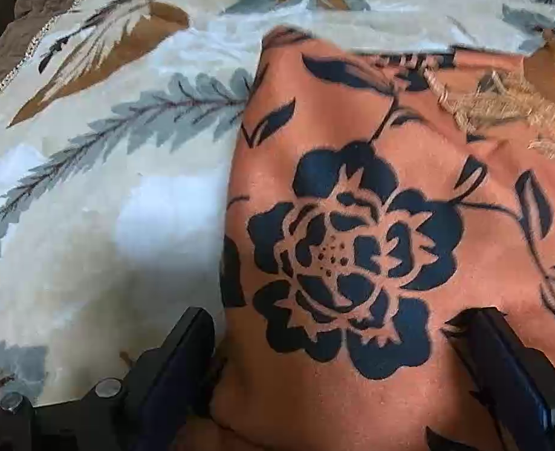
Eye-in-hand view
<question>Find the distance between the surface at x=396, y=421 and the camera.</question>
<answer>8.5 cm</answer>
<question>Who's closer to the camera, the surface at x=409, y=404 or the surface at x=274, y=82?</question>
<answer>the surface at x=409, y=404</answer>
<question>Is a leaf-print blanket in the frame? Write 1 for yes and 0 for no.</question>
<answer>1</answer>
